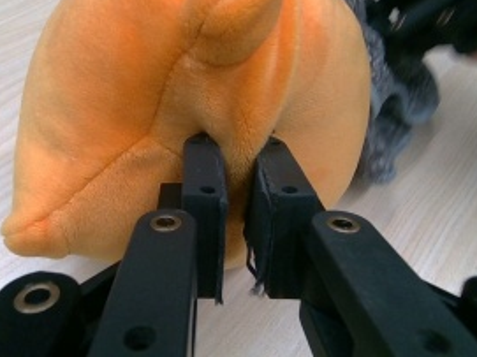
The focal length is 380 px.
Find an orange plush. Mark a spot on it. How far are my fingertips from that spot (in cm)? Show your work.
Where the fingertips would meet: at (231, 171), depth ≈ 11.4 cm
Orange plush: at (178, 58), depth ≈ 9.2 cm
Forward = object depth − fingertip depth = 9.2 − 11.4 = -2.2 cm
Right of the fingertips ≈ -1.5 cm
Down from the fingertips ≈ -2.9 cm
Distance = √(forward² + right² + down²) = √((-2.2)² + (-1.5)² + (-2.9)²) = 3.9 cm
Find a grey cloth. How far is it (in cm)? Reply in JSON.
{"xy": [396, 102], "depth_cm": 19.3}
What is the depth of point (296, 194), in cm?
7.8
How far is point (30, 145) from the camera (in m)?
0.11
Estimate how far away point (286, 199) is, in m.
0.08
